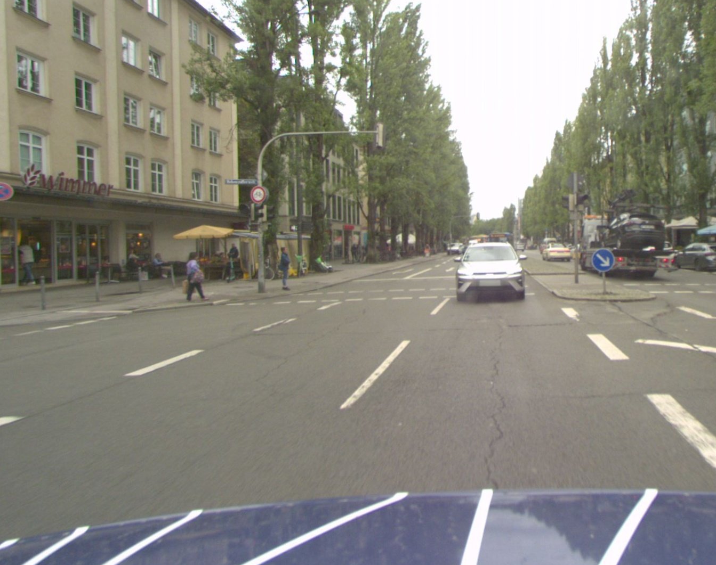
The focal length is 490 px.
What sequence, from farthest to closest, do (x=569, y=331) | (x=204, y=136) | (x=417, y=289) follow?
(x=204, y=136) > (x=417, y=289) > (x=569, y=331)

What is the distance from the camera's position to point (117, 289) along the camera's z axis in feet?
74.0

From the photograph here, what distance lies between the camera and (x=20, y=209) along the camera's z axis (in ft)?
71.0

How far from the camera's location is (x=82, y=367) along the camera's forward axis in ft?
28.8

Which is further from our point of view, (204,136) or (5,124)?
(204,136)

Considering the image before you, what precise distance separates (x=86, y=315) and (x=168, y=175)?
1596 cm

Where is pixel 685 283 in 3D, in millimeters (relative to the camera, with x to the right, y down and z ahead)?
(11712, 125, 15032)

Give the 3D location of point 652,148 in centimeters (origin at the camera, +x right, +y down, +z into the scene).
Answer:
(2565, -1158, 3662)

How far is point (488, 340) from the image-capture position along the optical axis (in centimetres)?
784

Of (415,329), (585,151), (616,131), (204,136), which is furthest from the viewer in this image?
(585,151)

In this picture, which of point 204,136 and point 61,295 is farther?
point 204,136

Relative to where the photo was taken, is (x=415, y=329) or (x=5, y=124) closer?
(x=415, y=329)

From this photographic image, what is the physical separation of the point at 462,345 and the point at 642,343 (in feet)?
9.22

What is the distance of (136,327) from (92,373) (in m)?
4.72

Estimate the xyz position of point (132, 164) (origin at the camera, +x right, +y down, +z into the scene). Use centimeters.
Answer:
(-1024, -588, 2713)

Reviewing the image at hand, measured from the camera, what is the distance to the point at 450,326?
31.2ft

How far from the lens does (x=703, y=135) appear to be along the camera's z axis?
96.4ft

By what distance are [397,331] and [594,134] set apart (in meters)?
59.9

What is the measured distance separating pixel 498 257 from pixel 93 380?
1022 centimetres

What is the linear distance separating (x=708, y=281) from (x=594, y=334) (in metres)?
11.7

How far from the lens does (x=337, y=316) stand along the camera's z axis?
39.7 ft

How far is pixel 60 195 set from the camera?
76.1 ft

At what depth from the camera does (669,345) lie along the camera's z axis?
6.35 metres
